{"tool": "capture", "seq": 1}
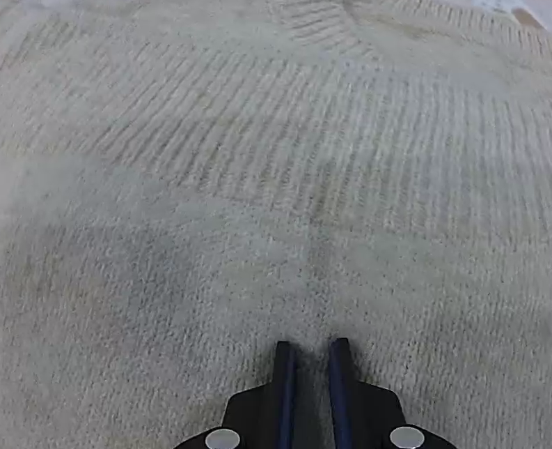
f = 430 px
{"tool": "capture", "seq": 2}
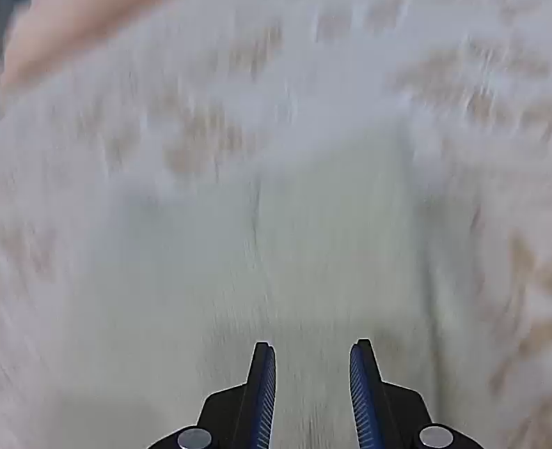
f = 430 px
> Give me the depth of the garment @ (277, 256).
Approximately 30.2 cm
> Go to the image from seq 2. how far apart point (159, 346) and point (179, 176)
Approximately 17.8 cm
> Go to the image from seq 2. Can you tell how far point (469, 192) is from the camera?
Approximately 26.5 cm
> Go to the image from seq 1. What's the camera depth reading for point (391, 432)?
Approximately 7.3 cm
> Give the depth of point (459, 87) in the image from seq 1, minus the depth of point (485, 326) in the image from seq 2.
-6.4 cm
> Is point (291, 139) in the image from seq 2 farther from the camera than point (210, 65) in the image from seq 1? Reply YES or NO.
YES
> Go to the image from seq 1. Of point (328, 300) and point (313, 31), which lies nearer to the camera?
Point (328, 300)
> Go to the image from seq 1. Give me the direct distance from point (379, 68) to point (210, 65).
Approximately 6.5 cm
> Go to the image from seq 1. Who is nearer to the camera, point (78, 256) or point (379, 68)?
Point (78, 256)
